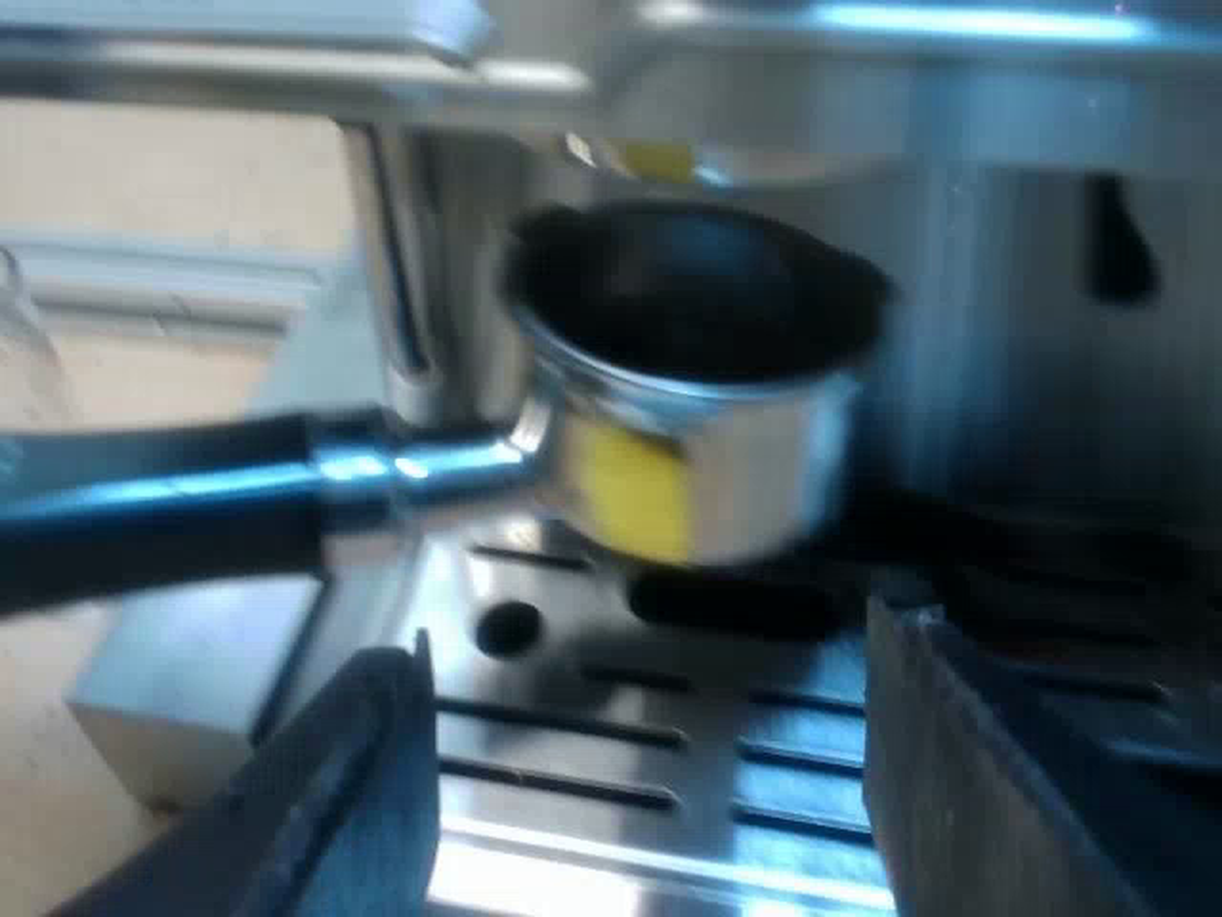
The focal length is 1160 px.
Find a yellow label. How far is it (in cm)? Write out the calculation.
Location: (631, 476)
Endpoints: (581, 491), (686, 491)
Size in the image = 686 − 581 = 105 px
Real size ≈ 2.0 cm
Depth = focal length × real size / size in the image = 1160 × 2.0 / 105 = 22.1 cm
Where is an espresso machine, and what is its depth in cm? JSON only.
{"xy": [982, 482], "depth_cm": 31.8}
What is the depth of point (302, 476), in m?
0.20
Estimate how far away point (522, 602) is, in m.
0.31
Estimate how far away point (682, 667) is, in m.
0.29
